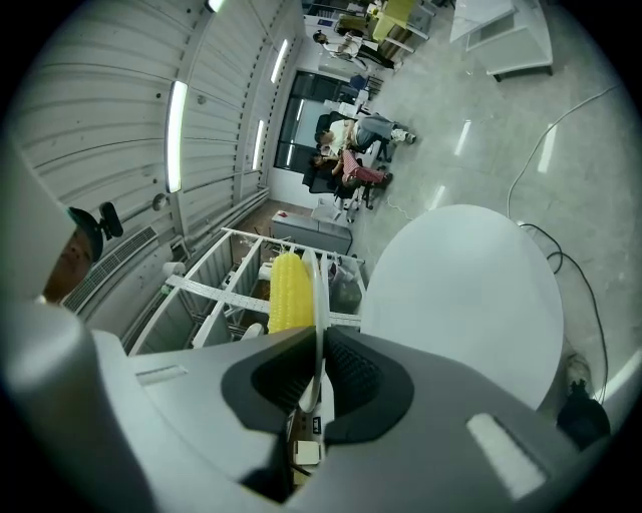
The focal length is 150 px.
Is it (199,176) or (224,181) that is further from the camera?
(224,181)

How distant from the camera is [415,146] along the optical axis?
1.191 metres

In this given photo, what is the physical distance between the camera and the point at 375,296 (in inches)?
17.23

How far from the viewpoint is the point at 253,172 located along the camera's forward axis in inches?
144.41

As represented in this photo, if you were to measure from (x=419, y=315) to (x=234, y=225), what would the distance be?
3.435m

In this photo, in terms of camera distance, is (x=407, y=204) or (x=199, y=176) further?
(x=199, y=176)

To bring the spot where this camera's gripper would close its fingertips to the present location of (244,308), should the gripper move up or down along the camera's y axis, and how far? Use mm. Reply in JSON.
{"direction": "down", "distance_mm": 332}

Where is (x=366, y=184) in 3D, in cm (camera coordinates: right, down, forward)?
(61.1, -98.3, 196.7)

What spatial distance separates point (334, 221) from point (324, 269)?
1513 millimetres

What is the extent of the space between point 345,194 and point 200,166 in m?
2.303

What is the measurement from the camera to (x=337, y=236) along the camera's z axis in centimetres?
252.6

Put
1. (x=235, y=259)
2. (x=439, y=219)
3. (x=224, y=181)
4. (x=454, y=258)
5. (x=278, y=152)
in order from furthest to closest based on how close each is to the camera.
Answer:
(x=278, y=152) > (x=224, y=181) > (x=235, y=259) > (x=439, y=219) > (x=454, y=258)

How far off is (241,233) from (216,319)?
1130 millimetres

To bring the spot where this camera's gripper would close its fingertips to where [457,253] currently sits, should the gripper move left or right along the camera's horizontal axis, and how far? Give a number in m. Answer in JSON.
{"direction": "right", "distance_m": 0.231}

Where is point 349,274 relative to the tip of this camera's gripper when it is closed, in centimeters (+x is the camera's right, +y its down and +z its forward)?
(28.9, 15.2, 147.6)

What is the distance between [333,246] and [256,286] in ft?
4.593

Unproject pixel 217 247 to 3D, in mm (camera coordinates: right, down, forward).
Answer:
(-1123, -72, 1415)

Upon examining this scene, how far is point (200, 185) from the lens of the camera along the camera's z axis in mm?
1938

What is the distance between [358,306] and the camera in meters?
1.413

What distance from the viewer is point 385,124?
1.178 meters

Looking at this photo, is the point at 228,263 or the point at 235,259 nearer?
the point at 228,263

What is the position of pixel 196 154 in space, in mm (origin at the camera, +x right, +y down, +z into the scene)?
(-1859, -1469, 1581)

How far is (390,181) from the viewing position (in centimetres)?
162.5

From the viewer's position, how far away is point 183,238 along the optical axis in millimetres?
1568

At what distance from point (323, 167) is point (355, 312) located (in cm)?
188.6

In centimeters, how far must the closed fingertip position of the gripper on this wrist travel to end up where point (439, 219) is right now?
30.1

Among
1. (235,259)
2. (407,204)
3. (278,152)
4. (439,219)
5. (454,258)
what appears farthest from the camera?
(278,152)
